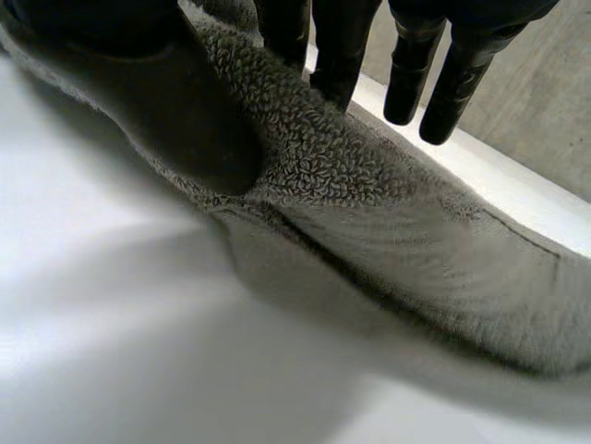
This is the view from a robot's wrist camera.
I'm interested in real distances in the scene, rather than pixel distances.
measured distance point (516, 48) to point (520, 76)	4 centimetres
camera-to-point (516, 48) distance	54 centimetres
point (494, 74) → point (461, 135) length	11 centimetres
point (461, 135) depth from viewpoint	58 centimetres
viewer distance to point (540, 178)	53 centimetres
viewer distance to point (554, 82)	52 centimetres
